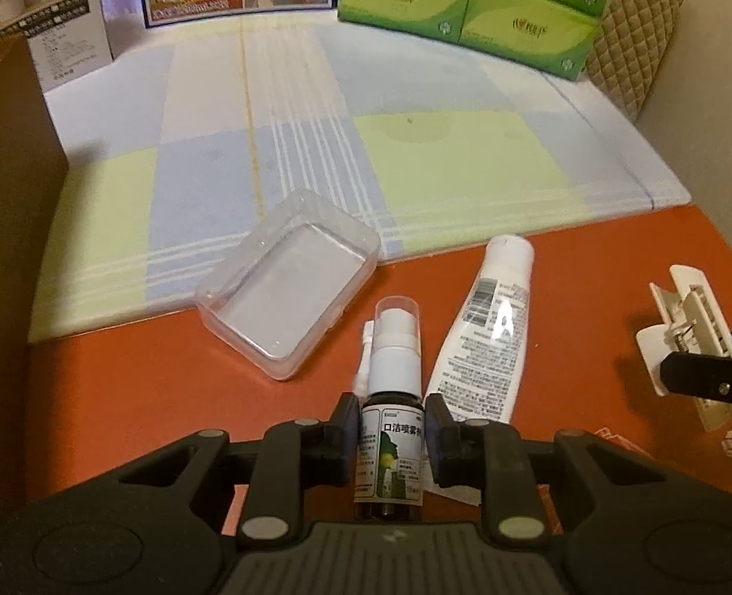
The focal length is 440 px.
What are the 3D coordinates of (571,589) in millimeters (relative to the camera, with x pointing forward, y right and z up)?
(44, 27, -40)

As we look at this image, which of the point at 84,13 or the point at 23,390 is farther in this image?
the point at 84,13

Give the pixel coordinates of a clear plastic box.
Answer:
[290, 282]

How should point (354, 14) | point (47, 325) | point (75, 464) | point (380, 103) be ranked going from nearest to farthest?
point (75, 464) → point (47, 325) → point (380, 103) → point (354, 14)

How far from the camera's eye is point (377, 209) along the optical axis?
0.871 feet

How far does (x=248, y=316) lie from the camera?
21.7 cm

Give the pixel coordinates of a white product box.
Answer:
[34, 0]

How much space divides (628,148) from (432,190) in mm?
222

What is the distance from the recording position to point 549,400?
0.209 meters

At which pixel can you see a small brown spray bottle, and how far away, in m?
[390,393], 0.146 m

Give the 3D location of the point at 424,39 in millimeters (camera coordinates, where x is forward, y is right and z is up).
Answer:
(401, 57, 272)

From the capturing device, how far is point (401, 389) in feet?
0.485

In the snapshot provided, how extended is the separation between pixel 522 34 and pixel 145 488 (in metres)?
0.462

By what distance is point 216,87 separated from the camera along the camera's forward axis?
1.068ft

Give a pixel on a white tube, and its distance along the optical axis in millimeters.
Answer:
(491, 335), 210 millimeters

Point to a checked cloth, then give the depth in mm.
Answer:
[405,147], 300 mm

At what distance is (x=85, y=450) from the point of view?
0.173 metres

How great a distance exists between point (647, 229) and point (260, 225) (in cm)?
28.3

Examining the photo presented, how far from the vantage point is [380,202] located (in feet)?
0.882

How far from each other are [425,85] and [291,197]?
0.178 metres

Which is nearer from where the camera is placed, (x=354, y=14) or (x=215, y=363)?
(x=215, y=363)

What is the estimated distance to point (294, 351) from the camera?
197mm
